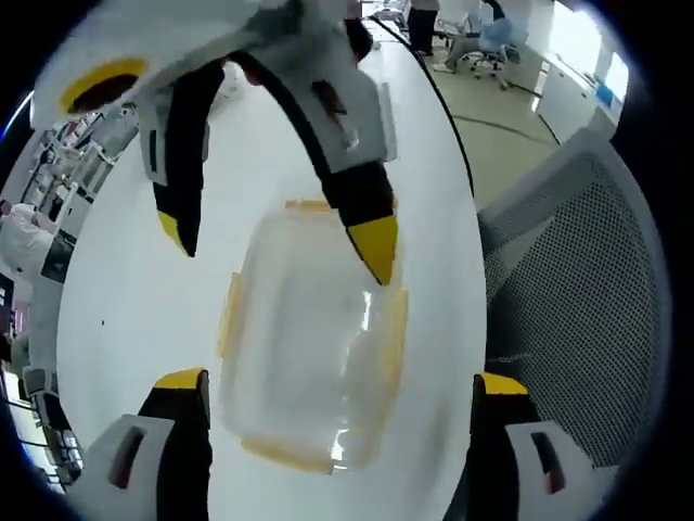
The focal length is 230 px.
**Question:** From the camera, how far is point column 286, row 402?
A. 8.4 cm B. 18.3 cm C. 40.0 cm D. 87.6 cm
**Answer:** B. 18.3 cm

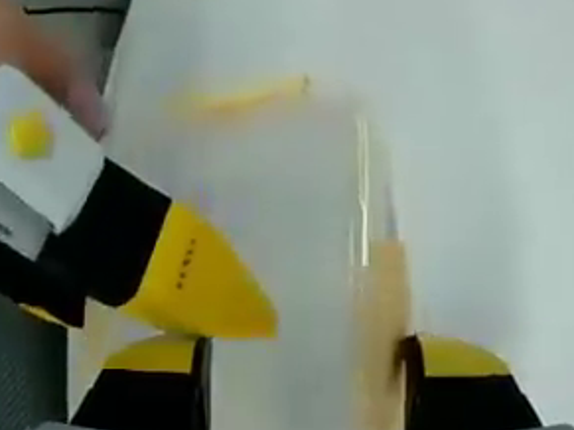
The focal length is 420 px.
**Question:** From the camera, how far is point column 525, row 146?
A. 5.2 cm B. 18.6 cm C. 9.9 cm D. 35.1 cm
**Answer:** B. 18.6 cm

